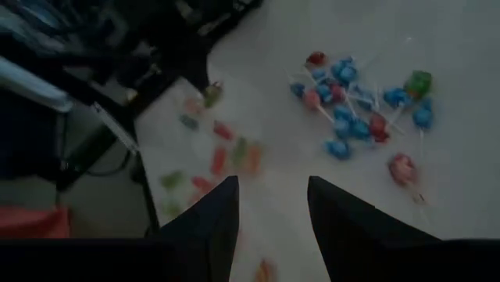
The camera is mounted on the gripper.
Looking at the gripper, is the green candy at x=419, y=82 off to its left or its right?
Right
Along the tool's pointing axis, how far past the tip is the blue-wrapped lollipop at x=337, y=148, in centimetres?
About 20.9 centimetres
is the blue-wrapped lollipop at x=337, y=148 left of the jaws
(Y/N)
N
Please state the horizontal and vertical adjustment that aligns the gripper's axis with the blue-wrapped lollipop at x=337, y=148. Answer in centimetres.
10.1 centimetres right, then 6.7 centimetres down
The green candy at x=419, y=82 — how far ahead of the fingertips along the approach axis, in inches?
About 8.6 inches
